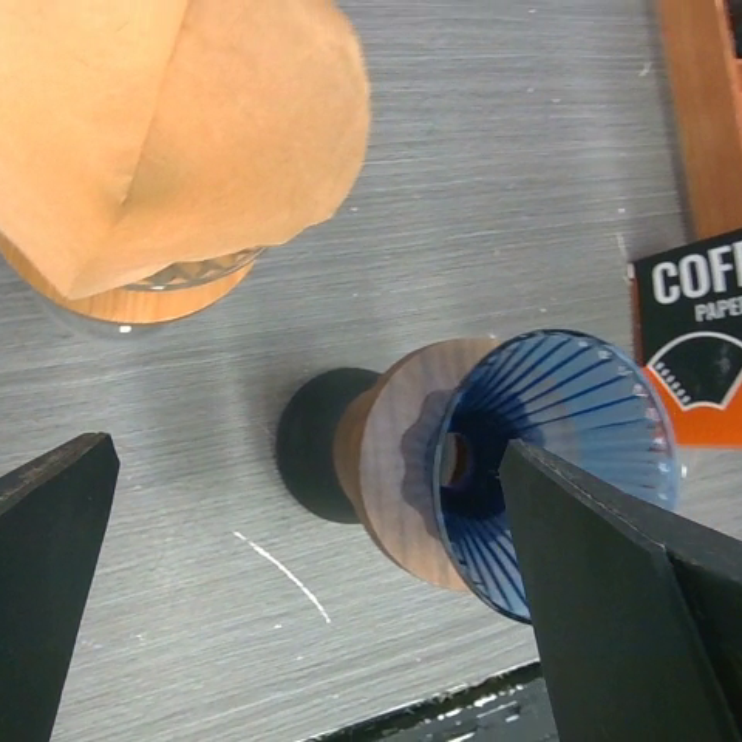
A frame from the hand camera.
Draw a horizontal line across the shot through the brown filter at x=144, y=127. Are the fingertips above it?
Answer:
no
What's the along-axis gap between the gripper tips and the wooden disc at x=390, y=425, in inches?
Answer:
2.6 inches
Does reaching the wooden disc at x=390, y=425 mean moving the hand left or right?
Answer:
right
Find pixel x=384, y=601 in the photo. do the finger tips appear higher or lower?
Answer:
higher
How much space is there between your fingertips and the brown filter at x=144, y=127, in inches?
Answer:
5.2 inches
